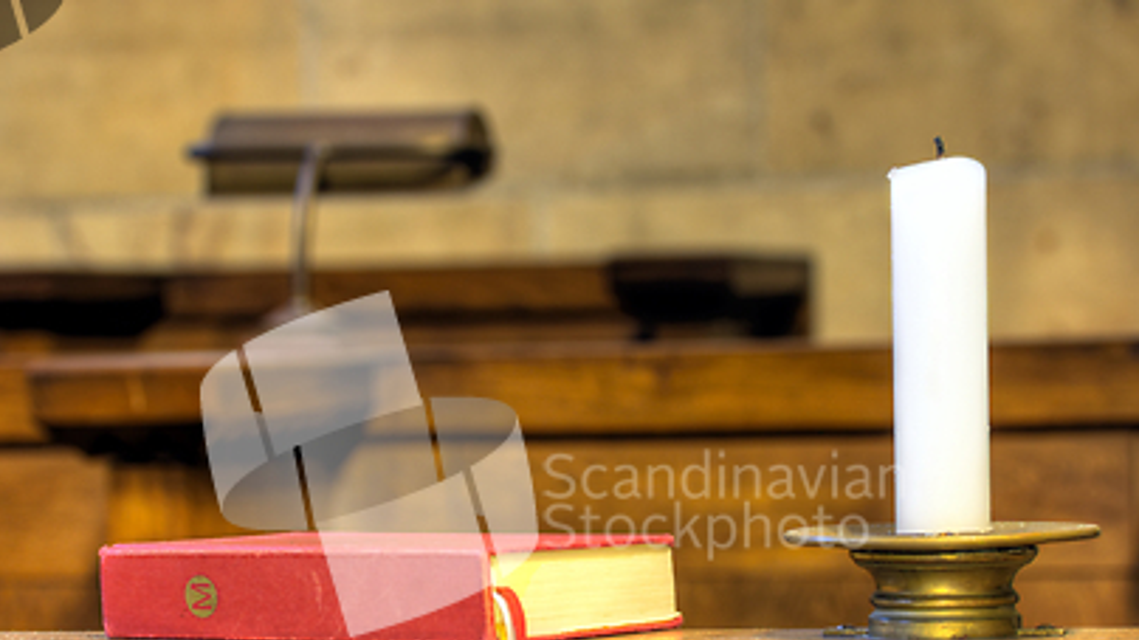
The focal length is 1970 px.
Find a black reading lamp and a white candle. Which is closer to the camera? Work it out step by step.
Black reading lamp: pixel (339, 162), depth ≈ 167.8 cm
White candle: pixel (940, 348), depth ≈ 68.0 cm
Comparison: 68.0 < 167.8
Closer to the camera: white candle
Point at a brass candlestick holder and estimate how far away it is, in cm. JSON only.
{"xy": [943, 579], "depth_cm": 68.7}
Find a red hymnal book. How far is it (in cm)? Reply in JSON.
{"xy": [382, 585], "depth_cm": 68.5}
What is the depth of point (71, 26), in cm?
231.7
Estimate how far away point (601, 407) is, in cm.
127.1
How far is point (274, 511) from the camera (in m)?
1.22
